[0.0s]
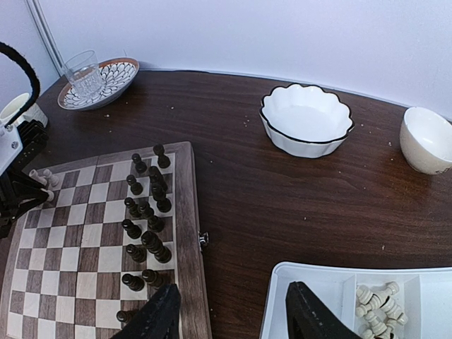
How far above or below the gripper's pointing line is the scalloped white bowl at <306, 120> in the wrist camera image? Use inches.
up 0.4 inches
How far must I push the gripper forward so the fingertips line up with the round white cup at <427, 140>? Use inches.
9.4 inches
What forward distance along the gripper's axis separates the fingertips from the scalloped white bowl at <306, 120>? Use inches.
12.1 inches
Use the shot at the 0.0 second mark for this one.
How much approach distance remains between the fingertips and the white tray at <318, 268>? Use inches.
3.2 inches
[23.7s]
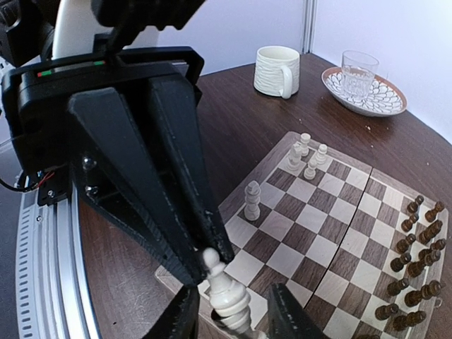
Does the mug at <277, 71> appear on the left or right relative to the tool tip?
right
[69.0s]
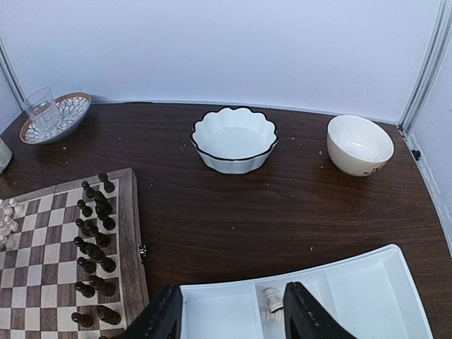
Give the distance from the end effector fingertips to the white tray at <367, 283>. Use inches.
9.7 inches
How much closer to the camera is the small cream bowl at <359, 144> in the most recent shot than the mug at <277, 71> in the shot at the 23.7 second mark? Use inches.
2.3 inches
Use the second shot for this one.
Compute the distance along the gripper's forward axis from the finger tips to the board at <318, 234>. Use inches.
5.3 inches
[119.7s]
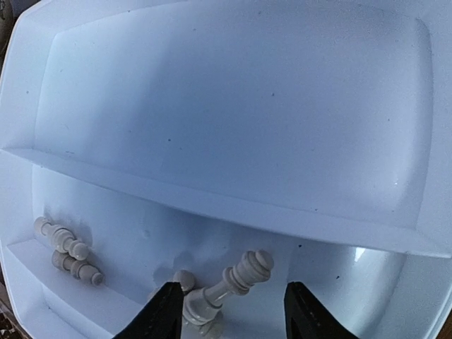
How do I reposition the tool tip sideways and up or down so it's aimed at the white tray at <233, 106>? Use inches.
left 0.0 inches and up 2.8 inches
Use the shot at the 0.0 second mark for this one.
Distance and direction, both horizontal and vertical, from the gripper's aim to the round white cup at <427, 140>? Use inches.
right 13.1 inches and up 0.3 inches
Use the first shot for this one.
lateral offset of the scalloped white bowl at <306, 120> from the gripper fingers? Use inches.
right 4.8 inches
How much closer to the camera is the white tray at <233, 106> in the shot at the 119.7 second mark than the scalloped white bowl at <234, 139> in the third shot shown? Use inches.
12.5 inches
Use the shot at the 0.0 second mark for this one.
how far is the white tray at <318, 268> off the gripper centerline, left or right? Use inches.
right 3.1 inches
